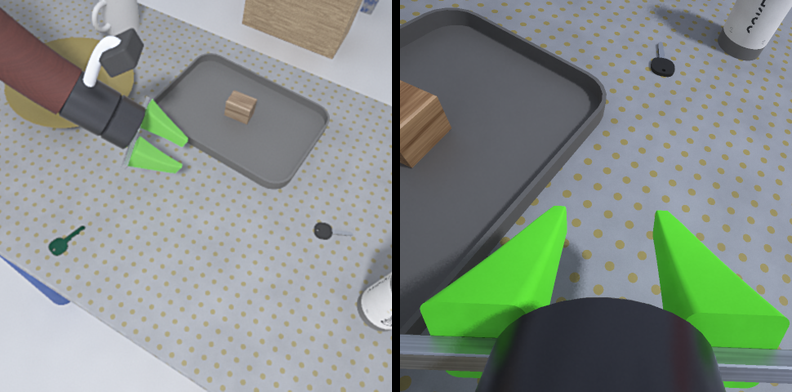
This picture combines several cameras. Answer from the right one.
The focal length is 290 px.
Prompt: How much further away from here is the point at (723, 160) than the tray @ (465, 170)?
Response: About 0.038 m.

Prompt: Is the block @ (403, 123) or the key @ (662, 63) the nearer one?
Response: The block.

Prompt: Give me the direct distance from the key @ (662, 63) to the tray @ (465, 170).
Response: About 0.223 m.

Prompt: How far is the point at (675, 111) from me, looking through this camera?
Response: About 0.279 m.

